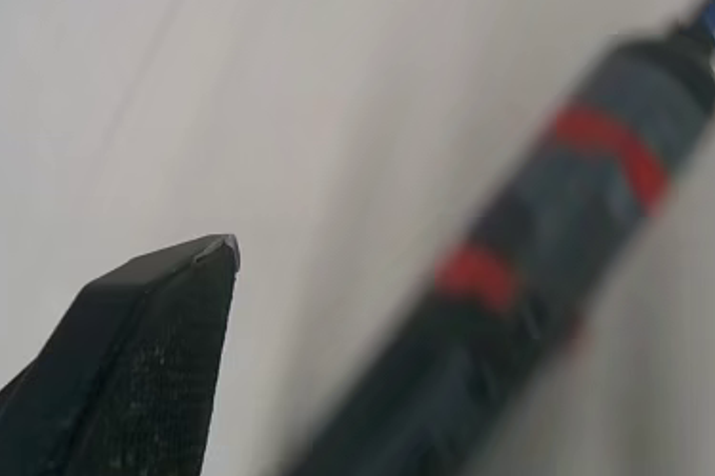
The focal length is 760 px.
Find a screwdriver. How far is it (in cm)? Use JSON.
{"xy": [504, 299], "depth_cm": 13.7}
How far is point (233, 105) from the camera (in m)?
0.253
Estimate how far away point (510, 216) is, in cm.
14.9
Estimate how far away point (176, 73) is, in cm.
26.5
